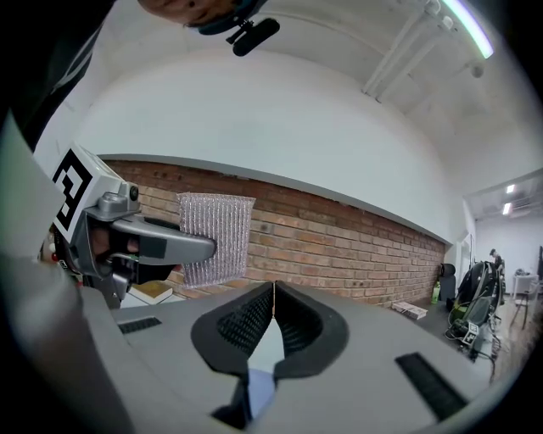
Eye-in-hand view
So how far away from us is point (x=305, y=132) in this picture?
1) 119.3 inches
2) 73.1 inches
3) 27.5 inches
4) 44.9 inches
3
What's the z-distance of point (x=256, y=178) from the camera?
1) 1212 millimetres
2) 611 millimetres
2
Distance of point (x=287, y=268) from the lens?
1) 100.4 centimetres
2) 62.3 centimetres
2
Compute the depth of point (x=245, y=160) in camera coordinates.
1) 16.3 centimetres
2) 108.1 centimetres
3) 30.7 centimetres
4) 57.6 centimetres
4
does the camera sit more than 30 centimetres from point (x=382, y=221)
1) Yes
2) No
1
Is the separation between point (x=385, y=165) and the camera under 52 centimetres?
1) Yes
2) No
2
